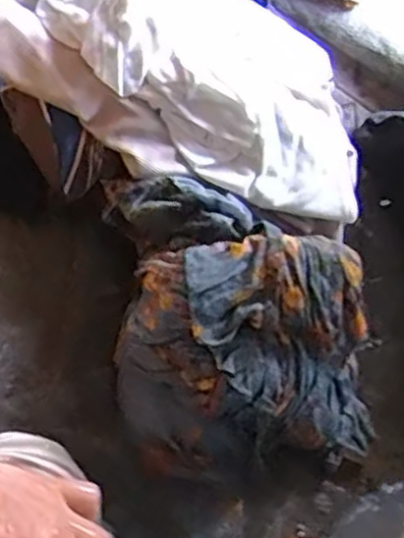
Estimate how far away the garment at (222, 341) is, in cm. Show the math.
Opposite edges: (192, 177), (192, 470)
True size ≈ 19.6 cm
Size in the image = 470 - 177 = 293 px
Focal length ≈ 730 px
Distance from the camera = focal length · true size / size in the image = 730 · 19.6 / 293 = 48.8 cm
